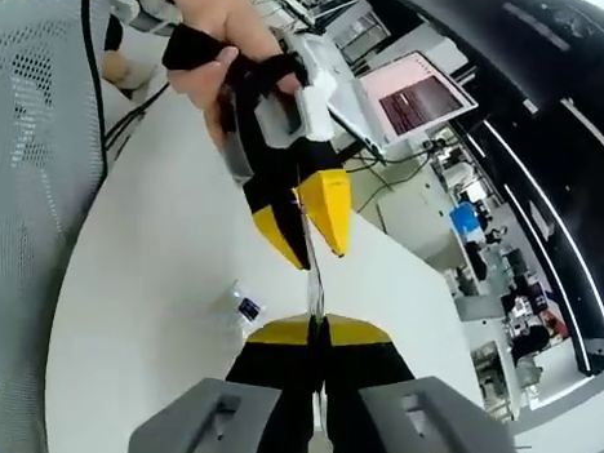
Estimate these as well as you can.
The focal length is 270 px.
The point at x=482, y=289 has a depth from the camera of 199 centimeters.
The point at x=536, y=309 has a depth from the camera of 316 centimeters.
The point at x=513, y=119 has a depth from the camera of 312 centimeters.
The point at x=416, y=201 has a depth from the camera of 268 centimeters.
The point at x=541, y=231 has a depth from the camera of 387 centimeters.
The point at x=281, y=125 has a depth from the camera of 14 centimeters.
